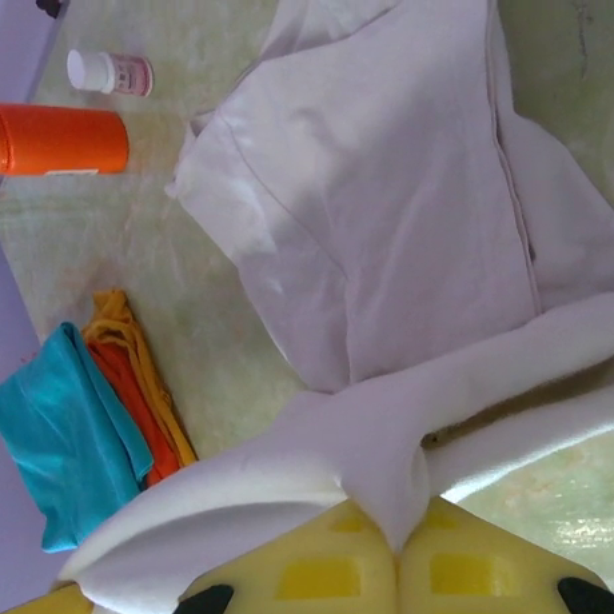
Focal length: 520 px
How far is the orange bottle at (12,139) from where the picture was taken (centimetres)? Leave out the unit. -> 37.2
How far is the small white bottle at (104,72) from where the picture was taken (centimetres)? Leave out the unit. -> 36.7
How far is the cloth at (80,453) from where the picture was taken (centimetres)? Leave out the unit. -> 49.8
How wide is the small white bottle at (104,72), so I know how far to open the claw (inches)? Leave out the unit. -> 1.0
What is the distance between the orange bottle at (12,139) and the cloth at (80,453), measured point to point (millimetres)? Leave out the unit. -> 290
